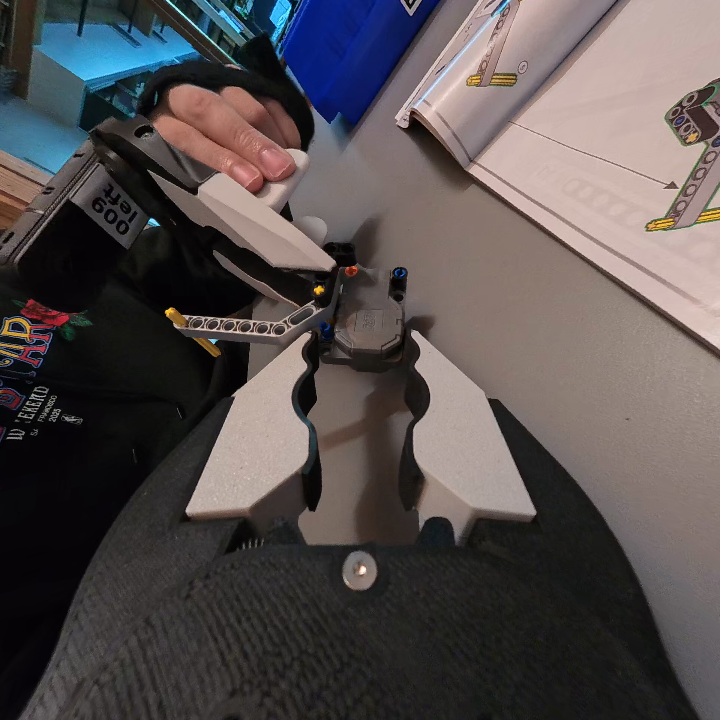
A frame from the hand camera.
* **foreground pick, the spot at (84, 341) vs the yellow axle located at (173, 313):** the yellow axle located at (173, 313)
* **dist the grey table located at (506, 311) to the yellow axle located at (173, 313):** 0.15 meters
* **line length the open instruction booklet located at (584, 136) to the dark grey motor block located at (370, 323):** 0.12 meters
